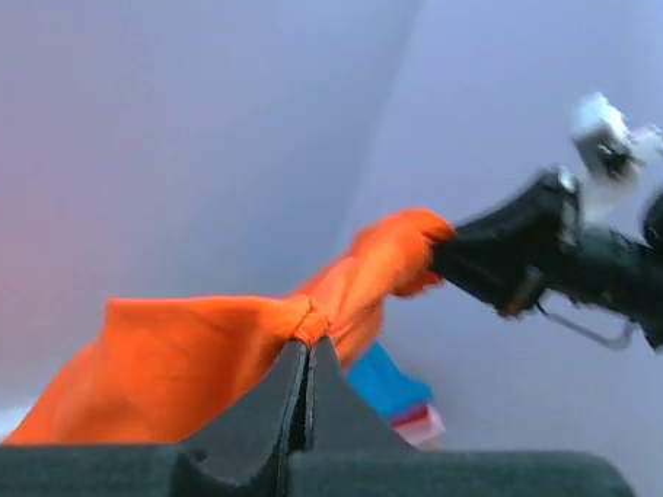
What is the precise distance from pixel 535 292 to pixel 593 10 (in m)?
0.573

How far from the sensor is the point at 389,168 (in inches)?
40.69

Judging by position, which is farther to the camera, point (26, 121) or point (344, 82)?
point (344, 82)

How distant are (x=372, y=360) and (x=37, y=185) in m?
0.568

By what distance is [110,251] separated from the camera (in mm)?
732

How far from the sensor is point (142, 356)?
0.159 m

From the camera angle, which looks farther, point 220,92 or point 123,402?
point 220,92

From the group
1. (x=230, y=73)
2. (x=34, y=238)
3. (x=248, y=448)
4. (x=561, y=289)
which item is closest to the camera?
(x=248, y=448)

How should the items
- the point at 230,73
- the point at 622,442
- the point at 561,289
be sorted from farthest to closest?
the point at 622,442, the point at 230,73, the point at 561,289

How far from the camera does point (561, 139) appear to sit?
84.3cm

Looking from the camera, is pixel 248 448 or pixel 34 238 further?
pixel 34 238

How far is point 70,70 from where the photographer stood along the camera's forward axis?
589 millimetres

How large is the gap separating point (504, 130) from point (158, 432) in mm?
835

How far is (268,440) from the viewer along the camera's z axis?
0.079 metres

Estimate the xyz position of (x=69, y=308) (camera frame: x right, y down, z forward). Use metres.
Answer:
(-0.338, 0.077, 0.730)

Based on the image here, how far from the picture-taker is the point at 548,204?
37.5 centimetres

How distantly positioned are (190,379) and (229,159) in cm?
66.4

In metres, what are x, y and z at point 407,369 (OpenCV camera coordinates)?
(0.141, 0.226, 1.055)

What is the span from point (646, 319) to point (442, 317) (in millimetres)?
598

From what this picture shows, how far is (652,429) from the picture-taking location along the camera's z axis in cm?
78.1

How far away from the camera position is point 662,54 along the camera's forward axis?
0.751m

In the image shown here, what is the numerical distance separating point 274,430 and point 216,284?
84.2 centimetres

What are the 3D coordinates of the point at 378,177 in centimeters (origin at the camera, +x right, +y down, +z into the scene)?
(8.5, -13.0, 105.5)
